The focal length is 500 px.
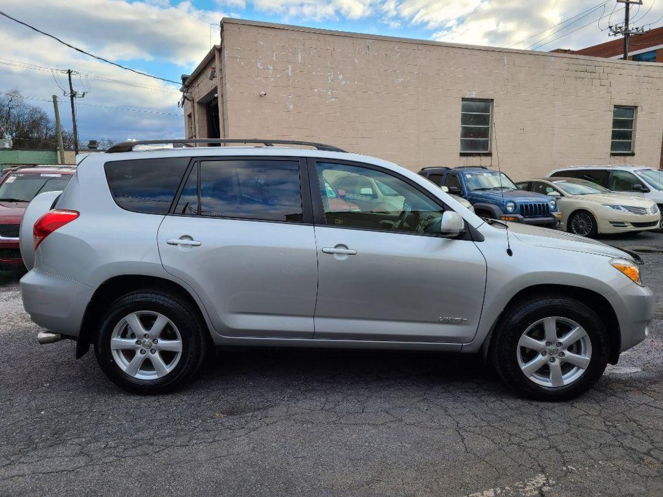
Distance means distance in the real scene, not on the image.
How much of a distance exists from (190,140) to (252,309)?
4.94ft

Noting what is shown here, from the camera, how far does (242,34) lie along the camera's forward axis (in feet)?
41.3

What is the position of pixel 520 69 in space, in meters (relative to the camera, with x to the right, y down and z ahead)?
(5.96, -5.65, 15.69)

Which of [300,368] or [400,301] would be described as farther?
[300,368]

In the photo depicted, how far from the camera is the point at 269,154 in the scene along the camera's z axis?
3.71 metres

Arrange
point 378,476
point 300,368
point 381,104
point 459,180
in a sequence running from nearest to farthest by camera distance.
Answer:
point 378,476
point 300,368
point 459,180
point 381,104

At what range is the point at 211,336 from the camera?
11.8 feet

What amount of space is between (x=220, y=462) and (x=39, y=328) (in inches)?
140

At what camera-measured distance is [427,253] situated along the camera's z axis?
3455mm

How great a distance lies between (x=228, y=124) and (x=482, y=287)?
10.6 m

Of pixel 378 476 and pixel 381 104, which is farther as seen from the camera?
pixel 381 104

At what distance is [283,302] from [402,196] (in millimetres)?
1162

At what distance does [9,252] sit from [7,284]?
27.0 inches

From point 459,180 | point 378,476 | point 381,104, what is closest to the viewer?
point 378,476

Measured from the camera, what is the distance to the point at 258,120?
1306cm

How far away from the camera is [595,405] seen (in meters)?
3.52

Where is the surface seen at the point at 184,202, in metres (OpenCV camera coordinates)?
(-1.07, -0.33, 3.61)

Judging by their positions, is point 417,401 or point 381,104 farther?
point 381,104

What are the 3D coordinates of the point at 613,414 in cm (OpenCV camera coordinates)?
(191, 113, 337)

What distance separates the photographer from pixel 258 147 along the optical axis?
3.86m

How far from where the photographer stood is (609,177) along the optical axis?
521 inches

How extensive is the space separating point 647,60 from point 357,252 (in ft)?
166

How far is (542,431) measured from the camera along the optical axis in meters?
3.15
